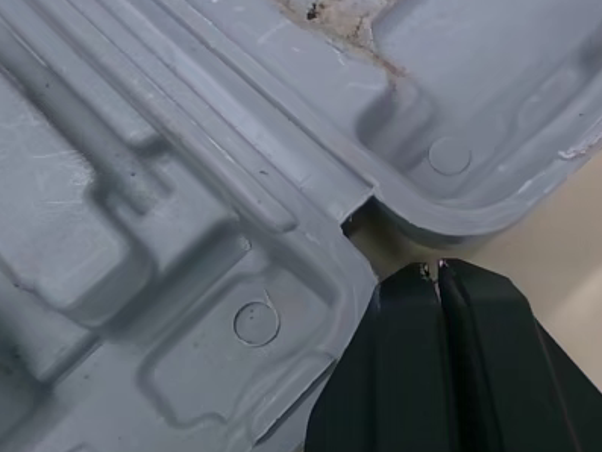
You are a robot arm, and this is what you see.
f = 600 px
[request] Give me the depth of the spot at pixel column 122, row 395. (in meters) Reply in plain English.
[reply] Along the camera's viewing axis, the spot at pixel column 122, row 395 is 0.102 meters out.
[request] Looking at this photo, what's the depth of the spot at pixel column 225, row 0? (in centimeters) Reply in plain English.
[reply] The depth of the spot at pixel column 225, row 0 is 11.7 centimeters.
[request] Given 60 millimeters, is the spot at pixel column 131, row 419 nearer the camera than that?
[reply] no
